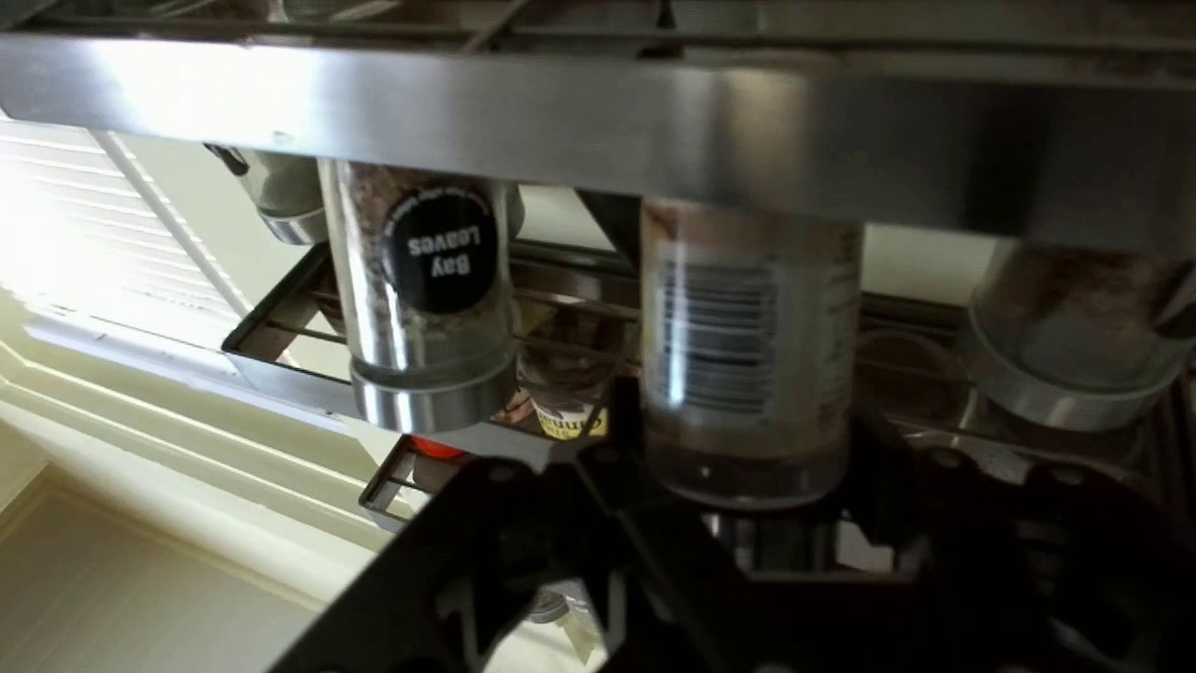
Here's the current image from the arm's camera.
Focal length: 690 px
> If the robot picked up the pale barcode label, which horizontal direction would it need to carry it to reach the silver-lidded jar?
right
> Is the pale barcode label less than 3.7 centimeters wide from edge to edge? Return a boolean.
True
